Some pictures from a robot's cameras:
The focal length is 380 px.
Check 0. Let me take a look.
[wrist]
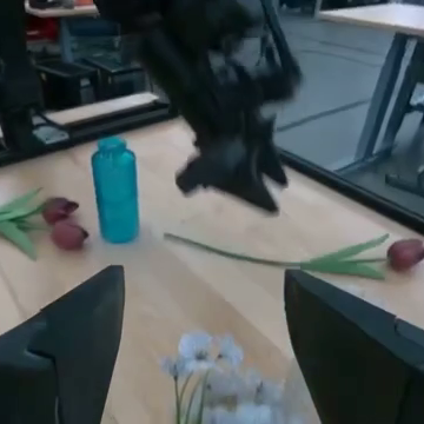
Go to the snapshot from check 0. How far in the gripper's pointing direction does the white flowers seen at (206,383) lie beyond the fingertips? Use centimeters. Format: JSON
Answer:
{"result_cm": 17.4}
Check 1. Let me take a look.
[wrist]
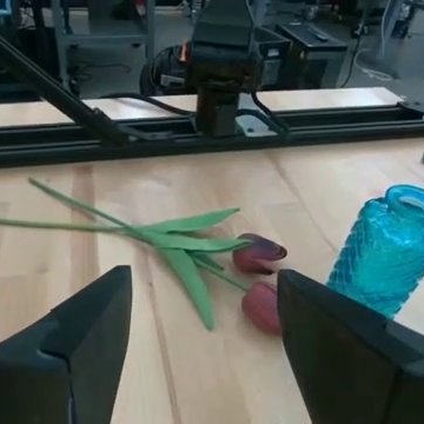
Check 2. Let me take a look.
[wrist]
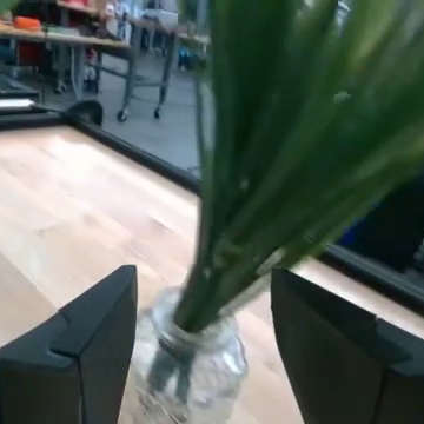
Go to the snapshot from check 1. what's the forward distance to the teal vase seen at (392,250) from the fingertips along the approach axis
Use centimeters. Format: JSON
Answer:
{"result_cm": 12.1}
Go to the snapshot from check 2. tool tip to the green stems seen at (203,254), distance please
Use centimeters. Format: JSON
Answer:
{"result_cm": 2.4}
